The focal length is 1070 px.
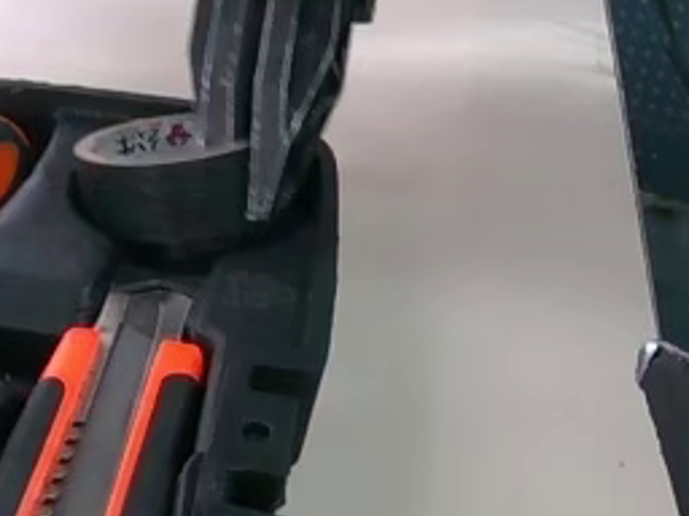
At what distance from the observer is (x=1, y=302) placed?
21.3 cm

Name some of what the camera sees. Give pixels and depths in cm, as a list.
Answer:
- grey tape roll (154, 178): 23.1 cm

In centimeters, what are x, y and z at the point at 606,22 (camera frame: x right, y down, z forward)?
(10.1, -9.2, 44.0)

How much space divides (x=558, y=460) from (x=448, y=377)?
32 mm

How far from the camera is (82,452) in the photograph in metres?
0.18

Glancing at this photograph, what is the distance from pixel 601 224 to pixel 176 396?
0.511 feet

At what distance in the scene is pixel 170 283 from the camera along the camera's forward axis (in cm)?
22.8

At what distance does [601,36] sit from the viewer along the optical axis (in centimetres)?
42.6

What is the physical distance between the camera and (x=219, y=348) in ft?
0.67

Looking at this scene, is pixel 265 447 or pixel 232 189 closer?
pixel 265 447

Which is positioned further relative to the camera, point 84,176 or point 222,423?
point 84,176

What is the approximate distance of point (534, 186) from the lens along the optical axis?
0.32 metres

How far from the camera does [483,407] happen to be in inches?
9.28

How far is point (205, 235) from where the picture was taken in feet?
0.77

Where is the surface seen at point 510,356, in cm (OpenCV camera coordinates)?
(3.7, 2.3, 25.1)

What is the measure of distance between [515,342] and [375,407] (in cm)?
4.2

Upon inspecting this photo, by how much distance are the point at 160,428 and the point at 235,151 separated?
7.1 centimetres
